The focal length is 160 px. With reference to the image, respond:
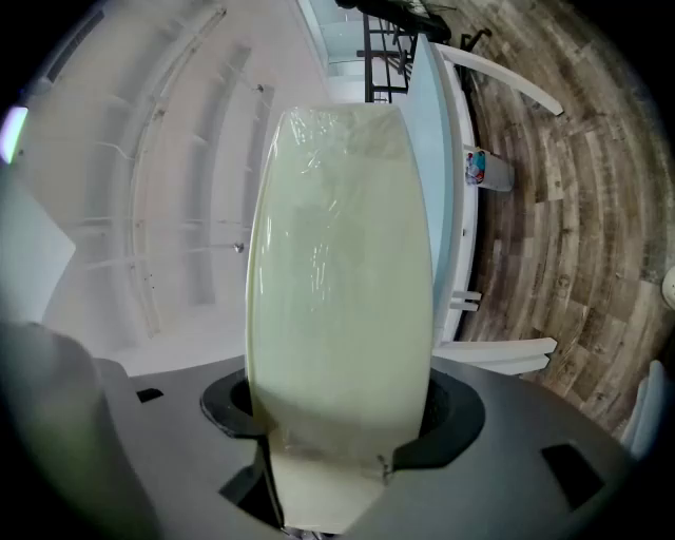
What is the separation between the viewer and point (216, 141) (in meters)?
2.207

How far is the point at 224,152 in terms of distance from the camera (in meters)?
2.481

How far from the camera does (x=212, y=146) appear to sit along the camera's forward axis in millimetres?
2153
